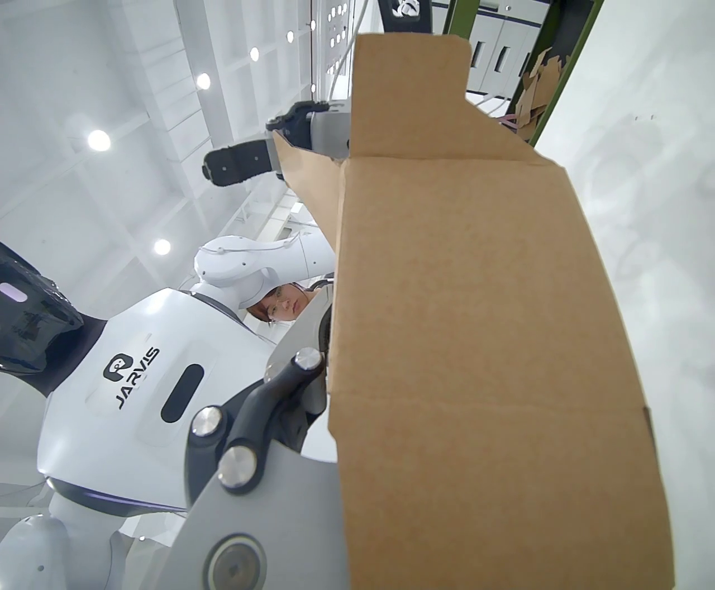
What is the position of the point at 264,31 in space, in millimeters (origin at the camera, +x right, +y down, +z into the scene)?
(-1519, -4605, 4627)

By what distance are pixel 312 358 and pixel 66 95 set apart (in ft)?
16.01

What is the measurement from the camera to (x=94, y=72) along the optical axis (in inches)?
118.78

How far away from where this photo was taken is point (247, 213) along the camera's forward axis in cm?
563.1

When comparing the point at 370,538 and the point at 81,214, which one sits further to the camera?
the point at 81,214

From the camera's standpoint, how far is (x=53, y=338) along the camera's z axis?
1.206 ft

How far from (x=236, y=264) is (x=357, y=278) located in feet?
1.54

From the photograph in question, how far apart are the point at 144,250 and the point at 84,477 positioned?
459.0 centimetres

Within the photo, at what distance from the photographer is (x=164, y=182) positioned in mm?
4157

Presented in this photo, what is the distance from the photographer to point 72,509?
271mm

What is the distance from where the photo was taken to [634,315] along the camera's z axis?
22.4 cm

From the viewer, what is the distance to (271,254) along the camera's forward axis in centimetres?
49.7

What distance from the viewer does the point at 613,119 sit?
0.28m

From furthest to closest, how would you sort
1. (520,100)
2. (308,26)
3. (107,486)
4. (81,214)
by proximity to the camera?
(308,26) > (81,214) > (520,100) > (107,486)

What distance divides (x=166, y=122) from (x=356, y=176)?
520.8 centimetres

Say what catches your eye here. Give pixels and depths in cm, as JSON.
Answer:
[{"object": "carton", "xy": [475, 336], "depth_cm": 5.6}]

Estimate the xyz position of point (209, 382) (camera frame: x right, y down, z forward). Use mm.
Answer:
(-177, 128, 334)

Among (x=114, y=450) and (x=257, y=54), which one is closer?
(x=114, y=450)
